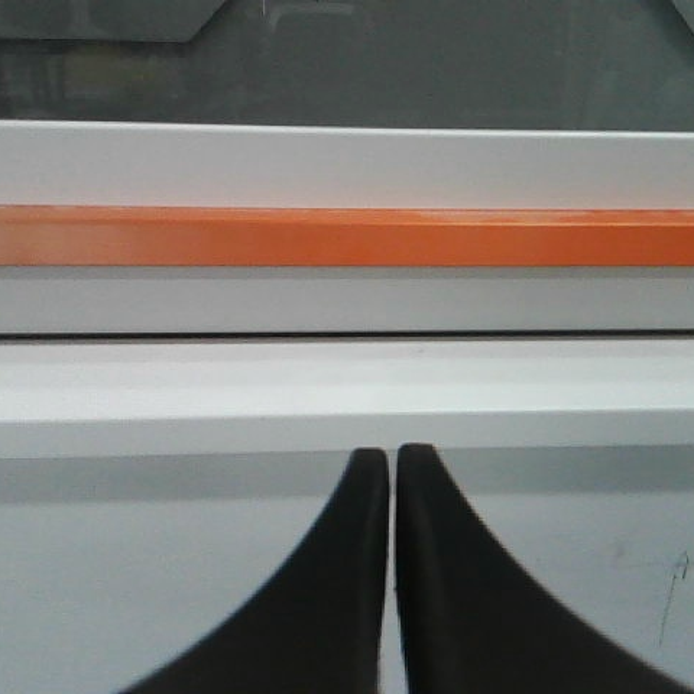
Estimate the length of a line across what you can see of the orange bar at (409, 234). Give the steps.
Physical size ≈ 2.6 cm
Edges: (409, 210), (409, 265)
Size in the image = 265 − 210 = 55 px
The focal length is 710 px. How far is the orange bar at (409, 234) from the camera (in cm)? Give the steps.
Depth = focal length × physical size / size in the image = 710 × 2.6 / 55 = 33.6 cm
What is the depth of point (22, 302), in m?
0.339
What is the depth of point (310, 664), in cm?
6.2
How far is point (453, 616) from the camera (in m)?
0.070
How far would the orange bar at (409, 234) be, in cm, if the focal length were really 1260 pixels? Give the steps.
Depth = focal length × physical size / size in the image = 1260 × 2.6 / 55 = 59.6 cm
